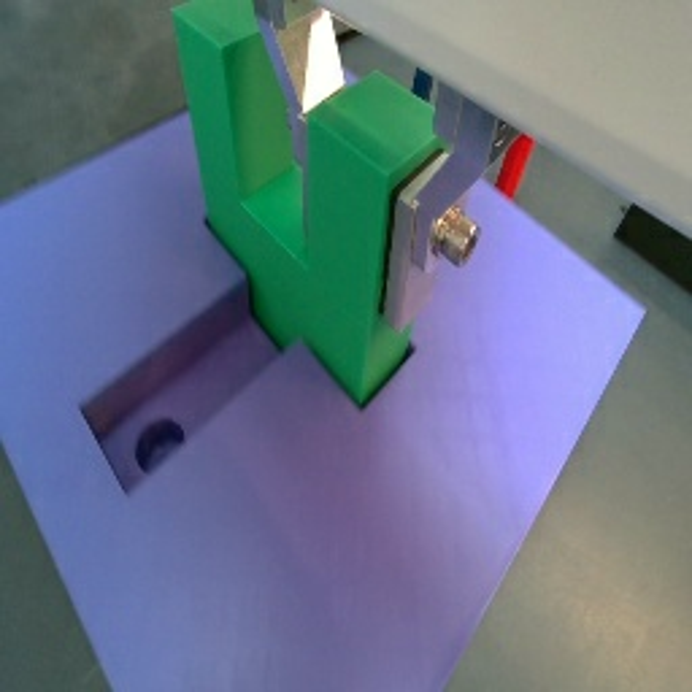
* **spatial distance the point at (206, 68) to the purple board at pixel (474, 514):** 14.8 cm
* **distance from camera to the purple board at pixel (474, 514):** 14.5 cm
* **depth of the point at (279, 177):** 17.9 cm
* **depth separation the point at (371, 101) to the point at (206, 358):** 6.6 cm
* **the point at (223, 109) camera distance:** 15.0 cm
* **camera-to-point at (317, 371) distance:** 16.7 cm
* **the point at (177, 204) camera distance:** 20.3 cm
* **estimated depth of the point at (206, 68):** 14.6 cm
